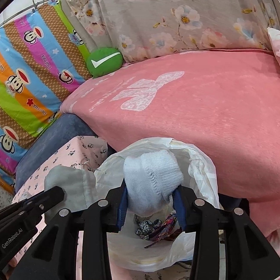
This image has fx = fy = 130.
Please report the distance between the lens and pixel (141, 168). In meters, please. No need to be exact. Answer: 0.10 m
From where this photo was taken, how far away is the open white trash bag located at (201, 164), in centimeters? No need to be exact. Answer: 20 cm
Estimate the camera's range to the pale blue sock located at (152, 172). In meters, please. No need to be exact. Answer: 0.09 m
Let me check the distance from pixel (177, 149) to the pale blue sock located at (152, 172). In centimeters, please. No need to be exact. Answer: 17 cm
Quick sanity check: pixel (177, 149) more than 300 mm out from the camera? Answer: Nope
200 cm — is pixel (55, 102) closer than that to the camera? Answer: Yep
